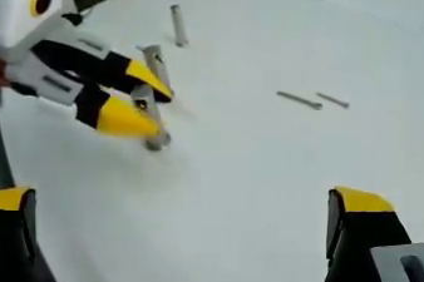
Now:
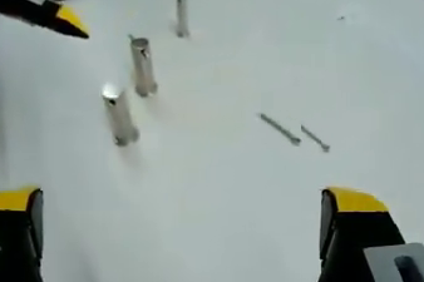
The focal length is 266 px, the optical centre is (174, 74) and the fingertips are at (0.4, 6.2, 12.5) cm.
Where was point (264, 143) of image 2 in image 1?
[288, 115]
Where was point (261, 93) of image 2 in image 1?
[271, 75]
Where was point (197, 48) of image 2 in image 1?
[199, 52]
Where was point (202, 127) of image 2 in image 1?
[227, 116]
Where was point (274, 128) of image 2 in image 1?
[293, 100]
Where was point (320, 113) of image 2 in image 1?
[329, 79]
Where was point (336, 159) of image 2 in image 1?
[357, 114]
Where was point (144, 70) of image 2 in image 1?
[161, 75]
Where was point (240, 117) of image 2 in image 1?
[259, 98]
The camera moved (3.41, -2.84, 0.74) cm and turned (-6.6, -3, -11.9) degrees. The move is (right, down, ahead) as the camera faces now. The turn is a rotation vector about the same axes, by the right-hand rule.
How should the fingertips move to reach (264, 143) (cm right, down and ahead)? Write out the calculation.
Same point in image 1: (288, 115)
Lens distortion: large, but it mostly cancels out here
With the camera's turn undone = (288, 115) rotated by (6.6, 3, 11.9) degrees = (295, 109)
Shift in y = 109 − 143 = -34 px
Pixels from centre = 109 − 74 = 35 px
Depth = (focal length × move down − pixels from centre × move ahead) / shift = (266 × (-2.84) − 35 × 0.74) / (-34) = (-755.44 − 25.9) / (-34) = -781.34 / (-34) = 23.0 cm
Right of the camera ≈ 8.3 cm
Down from the camera ≈ 6.3 cm
From the fingertips = (right, down, depth) − fingertips = (8.3, 6.3, 23.0) − (0.4, 6.2, 12.5) = (7.9, 0.1, 10.5) cm
Between the fingers? no
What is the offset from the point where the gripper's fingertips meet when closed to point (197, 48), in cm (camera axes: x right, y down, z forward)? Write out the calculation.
Same point in image 1: (199, 52)
Lens distortion: small
With the camera's turn undone = (199, 52) rotated by (6.6, 3, 11.9) degrees = (221, 28)
Shift in x = 221 − 197 = 24 px
Pixels from centre = 221 − 174 = 47 px
Depth = (focal length × move right − pixels from centre × move ahead) / shift = (266 × 3.41 − 47 × 0.74) / 24 = (907.06 − 34.78) / 24 = 872.28 / 24 = 36.3 cm
Right of the camera = (x − centre x) × depth / focal length = (197 − 174) × 36.3 / 266 = 3.1 cm
Down from the camera = (y − centre y) × depth / focal length = (48 − 74) × 36.3 / 266 = -3.5 cm
From the fingertips = (right, down, depth) − fingertips = (3.1, -3.5, 36.3) − (0.4, 6.2, 12.5) = (2.7, -9.7, 23.8) cm
Between the fingers? no
